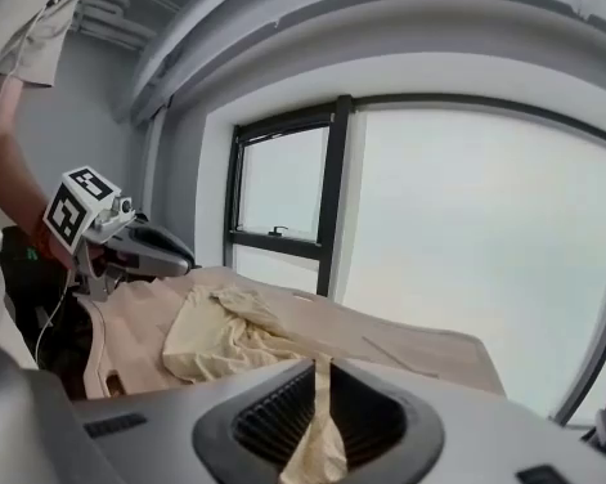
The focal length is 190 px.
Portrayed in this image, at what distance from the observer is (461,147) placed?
731 millimetres

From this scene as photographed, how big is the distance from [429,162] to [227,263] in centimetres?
153.9

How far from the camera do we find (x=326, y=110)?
1039 mm

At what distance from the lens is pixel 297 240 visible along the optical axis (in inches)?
46.15

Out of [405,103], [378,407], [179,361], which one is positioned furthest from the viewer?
[405,103]

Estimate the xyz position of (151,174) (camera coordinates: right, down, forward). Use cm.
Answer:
(-132.1, -61.1, 144.5)

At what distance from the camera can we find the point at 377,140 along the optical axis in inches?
37.79

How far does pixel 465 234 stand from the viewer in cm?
74.4

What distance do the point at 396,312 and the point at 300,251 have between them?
2.144 ft

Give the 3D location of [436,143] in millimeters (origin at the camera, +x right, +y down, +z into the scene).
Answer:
(653, -510, 796)

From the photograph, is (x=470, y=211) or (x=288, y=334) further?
(x=470, y=211)

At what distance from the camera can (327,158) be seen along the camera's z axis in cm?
102.2

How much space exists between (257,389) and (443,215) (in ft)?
3.37

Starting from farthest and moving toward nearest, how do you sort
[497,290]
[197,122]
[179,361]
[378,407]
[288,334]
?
[197,122], [497,290], [288,334], [179,361], [378,407]

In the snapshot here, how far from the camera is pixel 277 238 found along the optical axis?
1265 millimetres

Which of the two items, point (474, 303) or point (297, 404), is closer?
point (297, 404)

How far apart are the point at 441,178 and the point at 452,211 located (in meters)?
0.17

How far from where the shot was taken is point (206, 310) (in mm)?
589

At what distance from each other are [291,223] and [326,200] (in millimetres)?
343

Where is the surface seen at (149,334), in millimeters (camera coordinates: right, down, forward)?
(-418, 235, 415)

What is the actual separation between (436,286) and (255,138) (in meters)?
1.52

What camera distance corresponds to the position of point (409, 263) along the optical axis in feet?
2.93

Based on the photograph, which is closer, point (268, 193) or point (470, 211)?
point (470, 211)
